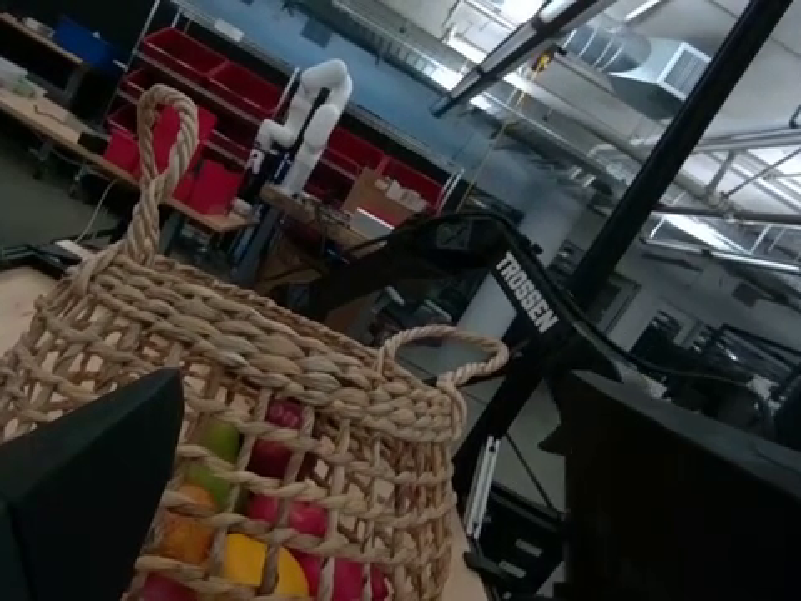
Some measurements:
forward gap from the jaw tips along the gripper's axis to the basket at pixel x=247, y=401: 4.8 inches
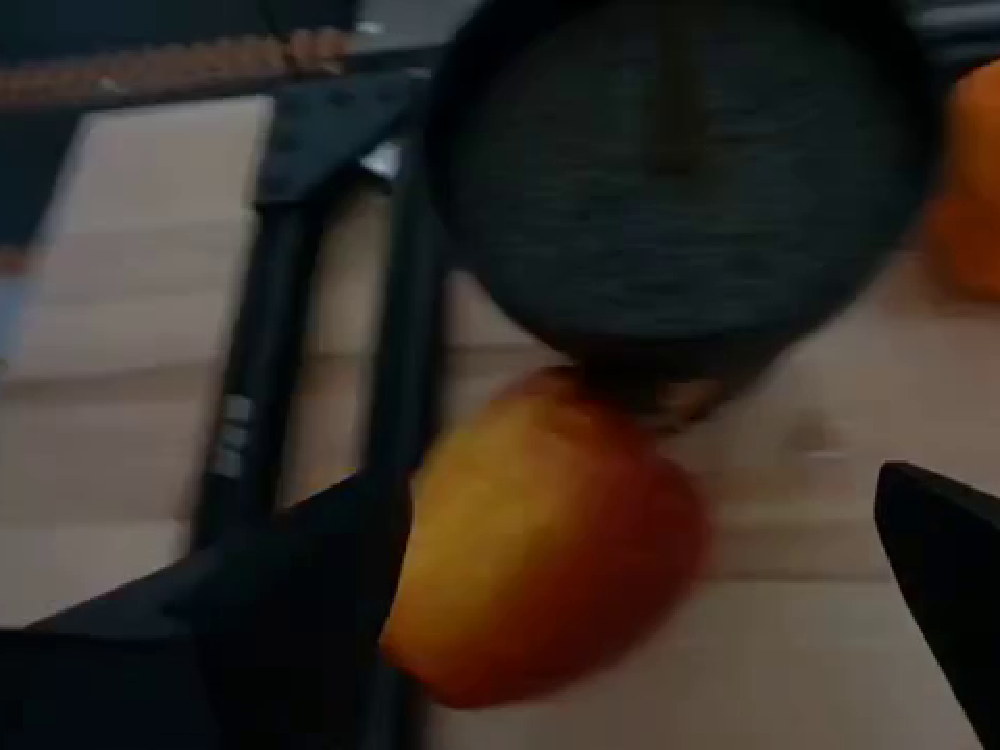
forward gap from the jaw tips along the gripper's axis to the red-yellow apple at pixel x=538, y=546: 1.5 inches
